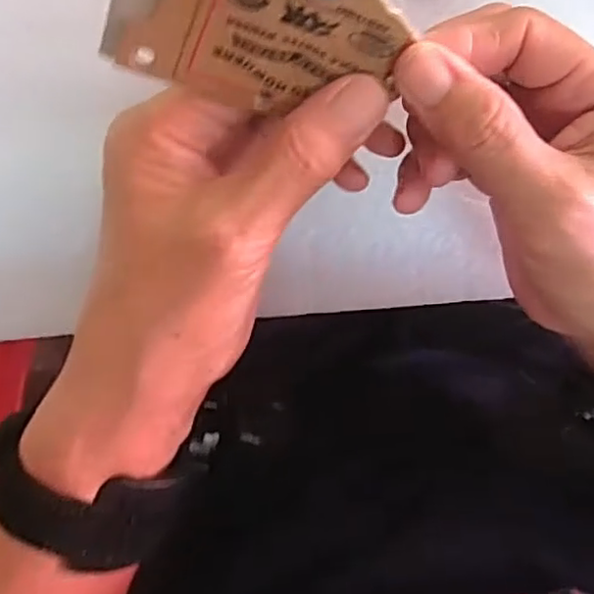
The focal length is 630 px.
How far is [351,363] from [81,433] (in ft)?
0.558

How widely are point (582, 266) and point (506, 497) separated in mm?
136

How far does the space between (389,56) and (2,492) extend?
0.606 feet

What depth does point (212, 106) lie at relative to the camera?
0.625 feet

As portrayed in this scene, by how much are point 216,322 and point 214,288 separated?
0.015m

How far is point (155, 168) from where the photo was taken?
7.49 inches

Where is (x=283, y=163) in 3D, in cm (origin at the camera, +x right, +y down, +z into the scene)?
(-0.4, -3.9, 18.1)

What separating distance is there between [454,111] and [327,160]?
0.040 metres

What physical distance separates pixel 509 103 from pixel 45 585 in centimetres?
21.6

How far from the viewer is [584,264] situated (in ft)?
0.570

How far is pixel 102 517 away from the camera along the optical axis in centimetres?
23.3

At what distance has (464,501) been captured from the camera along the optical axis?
0.277 metres

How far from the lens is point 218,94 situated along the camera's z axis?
0.187m

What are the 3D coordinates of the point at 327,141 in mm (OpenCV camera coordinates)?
(9, -46, 181)

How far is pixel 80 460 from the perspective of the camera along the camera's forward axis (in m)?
0.220

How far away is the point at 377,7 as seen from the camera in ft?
0.542

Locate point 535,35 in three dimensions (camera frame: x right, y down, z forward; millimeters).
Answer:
(72, -79, 175)

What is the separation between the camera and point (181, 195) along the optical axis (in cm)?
19.0
